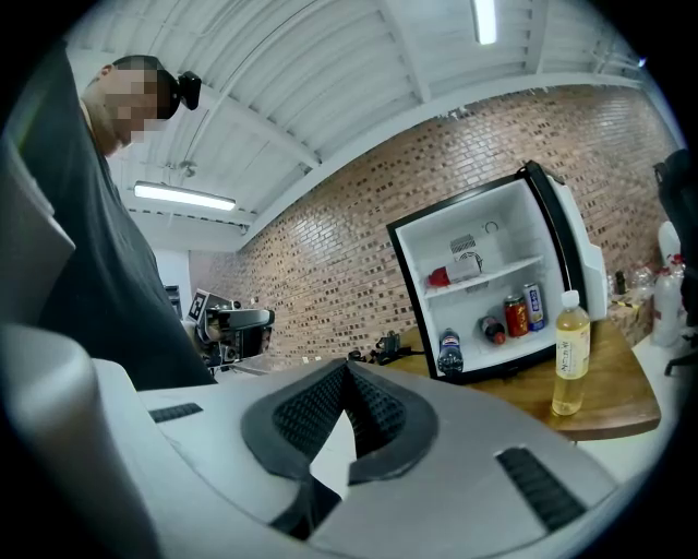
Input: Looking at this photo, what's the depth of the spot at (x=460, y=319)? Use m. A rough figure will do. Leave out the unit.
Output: 0.6
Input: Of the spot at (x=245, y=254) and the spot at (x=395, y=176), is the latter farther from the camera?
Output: no
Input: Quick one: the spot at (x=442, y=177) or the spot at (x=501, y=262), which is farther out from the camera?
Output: spot at (x=442, y=177)
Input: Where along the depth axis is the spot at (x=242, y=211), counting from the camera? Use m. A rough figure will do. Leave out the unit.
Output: 2.6
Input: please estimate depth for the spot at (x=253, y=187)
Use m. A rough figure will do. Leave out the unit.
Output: 2.1
